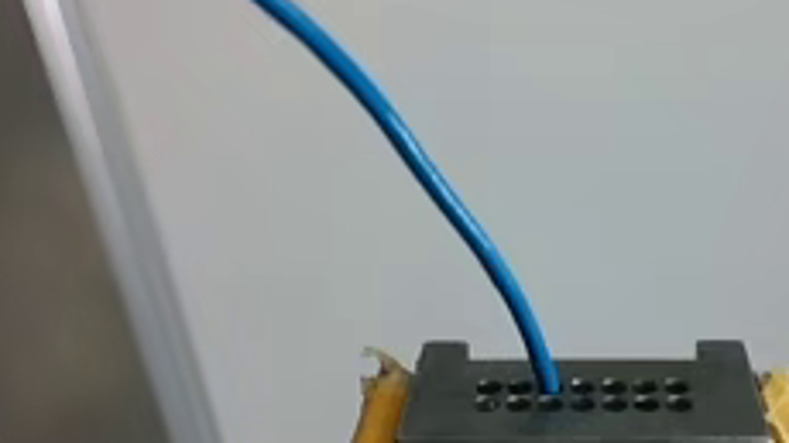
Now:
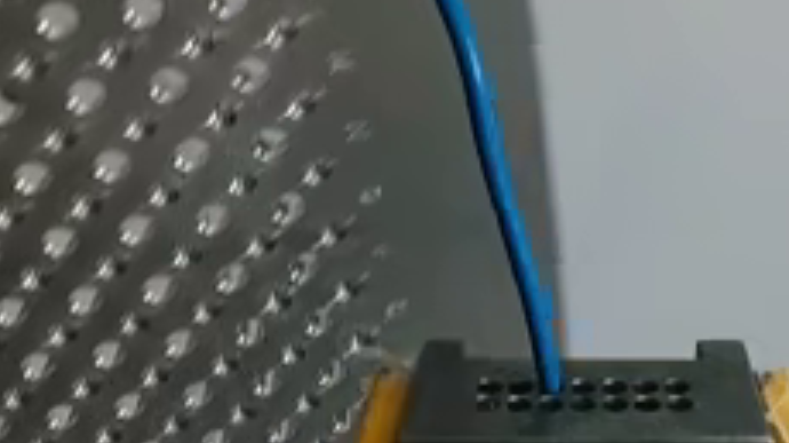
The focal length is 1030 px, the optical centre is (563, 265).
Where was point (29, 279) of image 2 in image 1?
out of view
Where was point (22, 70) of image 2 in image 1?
out of view
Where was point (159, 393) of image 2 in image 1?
out of view
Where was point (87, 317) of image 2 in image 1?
out of view
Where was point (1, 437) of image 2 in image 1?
out of view
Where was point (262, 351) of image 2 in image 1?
out of view
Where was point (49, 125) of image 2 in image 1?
out of view
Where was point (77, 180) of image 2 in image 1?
out of view
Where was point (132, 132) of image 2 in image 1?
out of view
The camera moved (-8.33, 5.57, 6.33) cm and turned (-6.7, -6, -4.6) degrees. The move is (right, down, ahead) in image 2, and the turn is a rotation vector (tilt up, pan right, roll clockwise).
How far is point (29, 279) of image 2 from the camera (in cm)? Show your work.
Match in image 1: out of view, so can't triangulate
Depth by eye ≈ 28.2 cm
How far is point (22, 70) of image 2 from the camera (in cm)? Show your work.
Match in image 1: out of view, so can't triangulate
Depth by eye ≈ 25.0 cm
